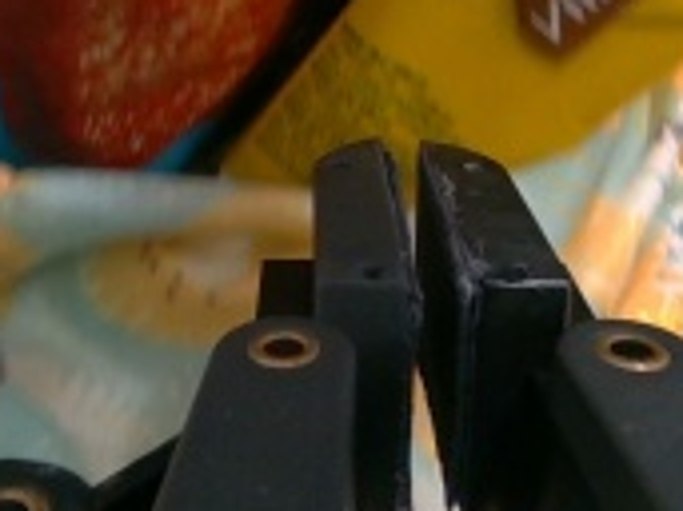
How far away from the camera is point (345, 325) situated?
7.9 cm

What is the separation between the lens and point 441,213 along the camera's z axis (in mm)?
90

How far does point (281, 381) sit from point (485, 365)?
0.020 meters

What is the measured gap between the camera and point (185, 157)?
0.158 m

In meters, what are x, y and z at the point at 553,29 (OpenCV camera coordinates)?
(0.028, -0.030, 0.114)

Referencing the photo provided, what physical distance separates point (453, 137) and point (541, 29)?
2.4 centimetres

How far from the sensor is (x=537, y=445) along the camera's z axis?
0.267 feet

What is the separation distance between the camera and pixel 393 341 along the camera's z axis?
7.9 centimetres

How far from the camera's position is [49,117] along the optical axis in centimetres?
13.3

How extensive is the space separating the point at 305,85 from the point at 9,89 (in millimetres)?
45

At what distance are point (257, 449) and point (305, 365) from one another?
0.035ft

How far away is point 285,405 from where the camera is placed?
0.067 meters

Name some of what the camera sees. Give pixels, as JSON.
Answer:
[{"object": "cloth", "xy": [73, 265]}]

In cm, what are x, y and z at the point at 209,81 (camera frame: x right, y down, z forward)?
(-2.1, -2.8, 13.8)

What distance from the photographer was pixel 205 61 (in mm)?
131
